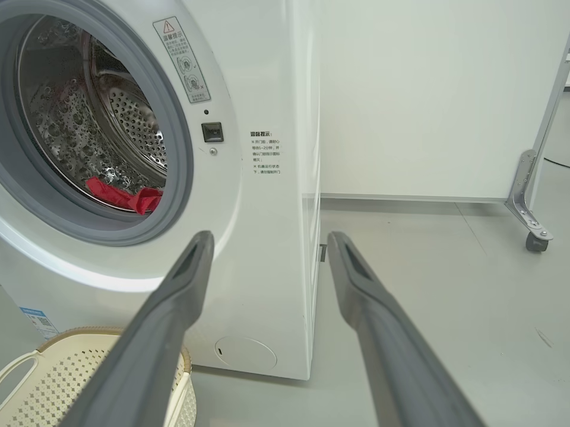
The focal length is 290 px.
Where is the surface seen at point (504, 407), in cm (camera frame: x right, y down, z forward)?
(32.8, 29.1, 45.2)

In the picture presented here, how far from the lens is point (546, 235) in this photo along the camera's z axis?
0.72 m

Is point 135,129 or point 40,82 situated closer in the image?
point 40,82

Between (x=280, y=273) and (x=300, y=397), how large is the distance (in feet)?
0.83

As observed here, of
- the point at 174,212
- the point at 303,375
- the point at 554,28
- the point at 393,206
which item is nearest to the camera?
the point at 174,212

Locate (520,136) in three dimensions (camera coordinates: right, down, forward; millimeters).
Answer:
(578, -191, 758)

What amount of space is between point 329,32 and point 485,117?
43.1 cm

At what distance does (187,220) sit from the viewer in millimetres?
351

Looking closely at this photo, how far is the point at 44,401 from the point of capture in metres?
0.41

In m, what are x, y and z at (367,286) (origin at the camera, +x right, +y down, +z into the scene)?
(0.022, 0.020, 0.081)

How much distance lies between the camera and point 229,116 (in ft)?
0.90

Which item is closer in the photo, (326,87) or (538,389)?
(538,389)

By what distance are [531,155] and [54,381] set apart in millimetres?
1129

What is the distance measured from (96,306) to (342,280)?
0.50 m

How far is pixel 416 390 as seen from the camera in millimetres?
57

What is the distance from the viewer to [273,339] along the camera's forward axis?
1.382 feet

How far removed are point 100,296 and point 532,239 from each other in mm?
945

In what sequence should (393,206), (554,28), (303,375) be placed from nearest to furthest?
1. (303,375)
2. (554,28)
3. (393,206)

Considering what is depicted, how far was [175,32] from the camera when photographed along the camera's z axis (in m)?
0.24

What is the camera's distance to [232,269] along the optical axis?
359mm

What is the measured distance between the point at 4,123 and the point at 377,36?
2.386ft

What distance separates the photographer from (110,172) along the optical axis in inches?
23.57

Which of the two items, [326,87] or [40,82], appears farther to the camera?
[326,87]
